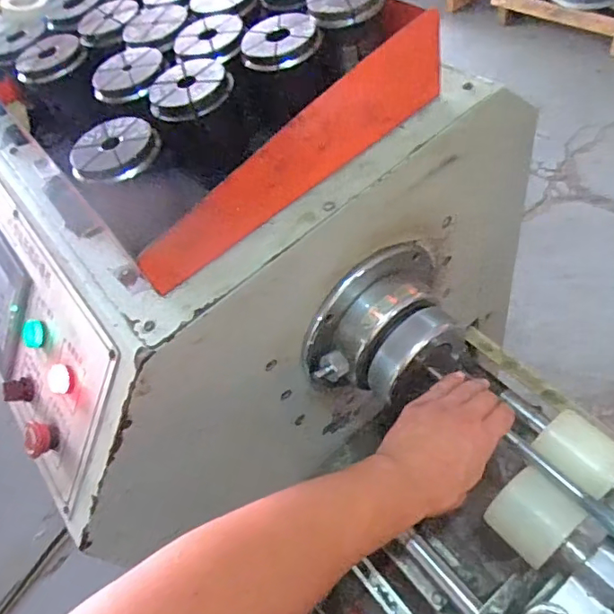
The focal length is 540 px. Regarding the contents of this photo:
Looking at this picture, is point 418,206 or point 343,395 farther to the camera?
point 343,395

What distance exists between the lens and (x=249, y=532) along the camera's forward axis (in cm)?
33.7

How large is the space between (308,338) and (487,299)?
1.265 ft

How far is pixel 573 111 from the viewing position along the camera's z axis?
2449mm

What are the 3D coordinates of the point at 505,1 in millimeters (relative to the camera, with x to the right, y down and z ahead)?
(886, -1362, 2407)

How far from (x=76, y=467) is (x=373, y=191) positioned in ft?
1.290

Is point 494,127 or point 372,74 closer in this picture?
point 372,74

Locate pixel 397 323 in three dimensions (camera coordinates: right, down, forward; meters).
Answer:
(0.092, 0.017, 0.550)

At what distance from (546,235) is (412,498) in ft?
4.959

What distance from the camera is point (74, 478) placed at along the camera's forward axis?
535 mm

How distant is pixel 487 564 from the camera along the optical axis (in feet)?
2.217

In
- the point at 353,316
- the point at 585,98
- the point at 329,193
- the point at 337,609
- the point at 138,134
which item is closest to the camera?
the point at 138,134

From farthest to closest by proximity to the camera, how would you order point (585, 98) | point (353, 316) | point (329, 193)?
point (585, 98) → point (353, 316) → point (329, 193)

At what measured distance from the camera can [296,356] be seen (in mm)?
581

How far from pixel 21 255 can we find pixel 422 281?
457 millimetres

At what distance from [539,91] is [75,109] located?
8.159 ft

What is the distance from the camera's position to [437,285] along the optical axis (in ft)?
2.260

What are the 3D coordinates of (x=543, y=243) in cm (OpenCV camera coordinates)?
(75.7, -20.3, 172.9)

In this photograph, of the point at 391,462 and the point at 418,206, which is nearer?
the point at 391,462

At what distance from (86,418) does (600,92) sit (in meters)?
2.539

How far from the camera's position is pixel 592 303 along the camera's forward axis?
1.718m

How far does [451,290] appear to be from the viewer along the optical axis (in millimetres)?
723

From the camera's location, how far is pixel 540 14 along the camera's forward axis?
234.4 centimetres
